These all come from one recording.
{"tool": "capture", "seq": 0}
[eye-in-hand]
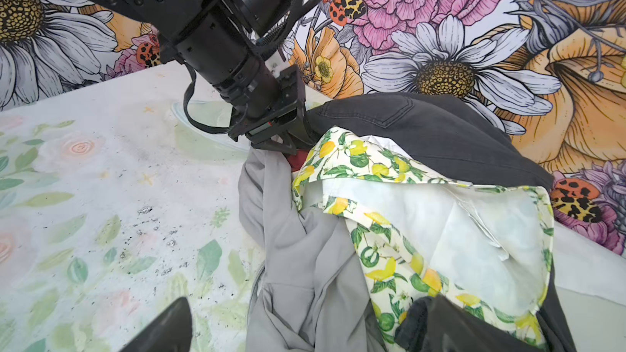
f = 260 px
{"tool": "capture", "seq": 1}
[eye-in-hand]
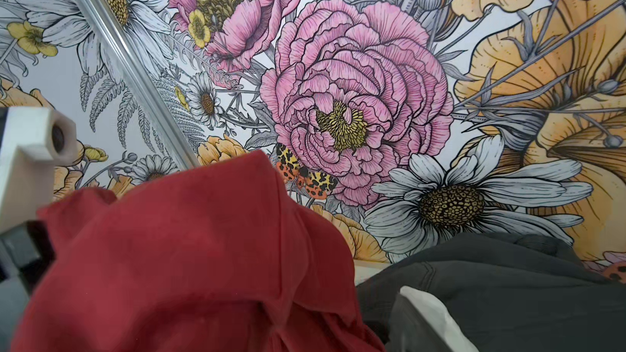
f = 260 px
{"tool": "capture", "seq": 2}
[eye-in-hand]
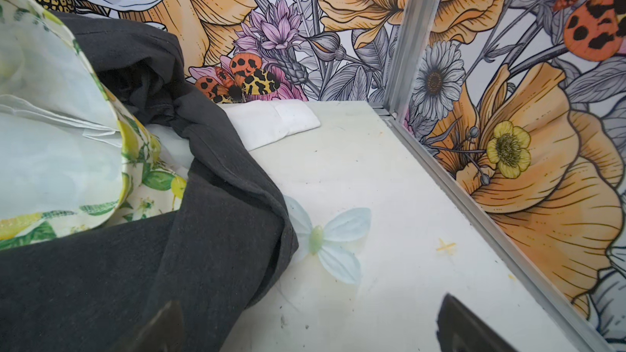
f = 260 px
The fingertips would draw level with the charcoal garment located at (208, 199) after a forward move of 8.5 cm.
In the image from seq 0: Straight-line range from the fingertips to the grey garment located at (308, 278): 20.1 cm.
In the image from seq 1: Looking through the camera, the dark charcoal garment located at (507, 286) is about 29.1 cm away.
